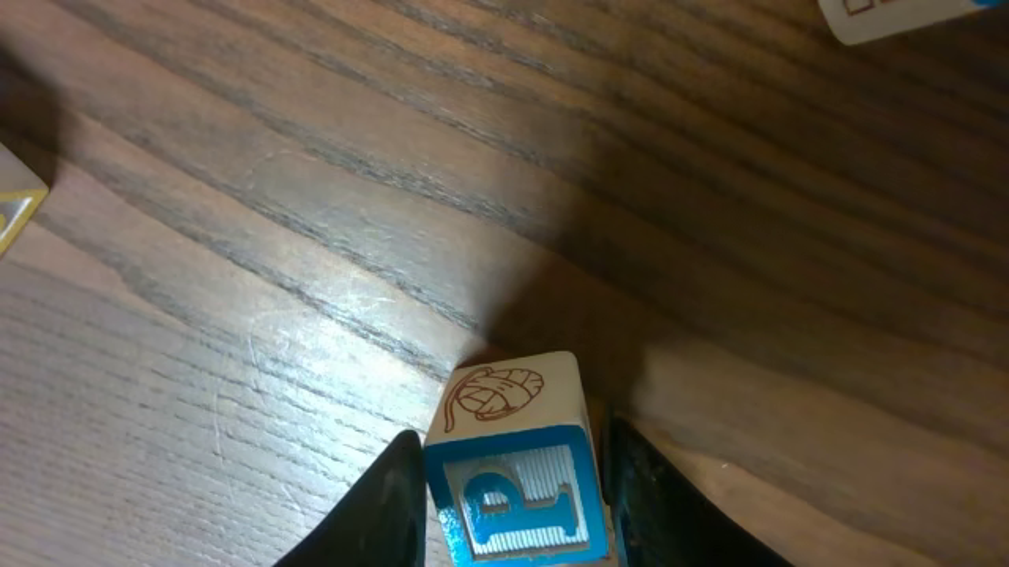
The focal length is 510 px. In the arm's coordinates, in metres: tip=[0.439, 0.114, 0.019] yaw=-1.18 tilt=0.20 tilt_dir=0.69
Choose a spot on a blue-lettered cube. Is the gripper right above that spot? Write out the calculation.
Blue-lettered cube: pixel (510, 457)
Spot straight below the gripper: (498, 468)
Error right in the image ≈ 0.003 m
Error up in the image ≈ 0.006 m
Image right, in the arm's axes = (cos(yaw), sin(yaw)) = (cos(-1.18), sin(-1.18)) = (0.381, -0.925)
Image up, in the arm's axes = (-sin(yaw), cos(yaw)) = (0.925, 0.381)
Move = error right × image right + error up × image up = 0.003 × (0.381, -0.925) + 0.006 × (0.925, 0.381) = (0.007, 0.000) m
Target = tip + move = (0.439, 0.114) + (0.007, 0.000) = (0.446, 0.114) m
Distance to move = √(0.007² + 0.000²) = 0.007 m
Lined up (within 0.02 m)? 0.007 < 0.02, so yes
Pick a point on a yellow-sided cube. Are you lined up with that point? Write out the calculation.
Yellow-sided cube: pixel (22, 188)
Spot straight below the gripper: (498, 468)
Error right in the image ≈ -0.103 m
Error up in the image ≈ 0.049 m
Image right, in the arm's axes = (cos(yaw), sin(yaw)) = (cos(-1.18), sin(-1.18)) = (0.381, -0.925)
Image up, in the arm's axes = (-sin(yaw), cos(yaw)) = (0.925, 0.381)
Move = error right × image right + error up × image up = -0.103 × (0.381, -0.925) + 0.049 × (0.925, 0.381) = (0.006, 0.114) m
Target = tip + move = (0.439, 0.114) + (0.006, 0.114) = (0.445, 0.228) m
Distance to move = √(0.006² + 0.114²) = 0.114 m
Lined up (within 0.02 m)? 0.114 ≥ 0.02, so no
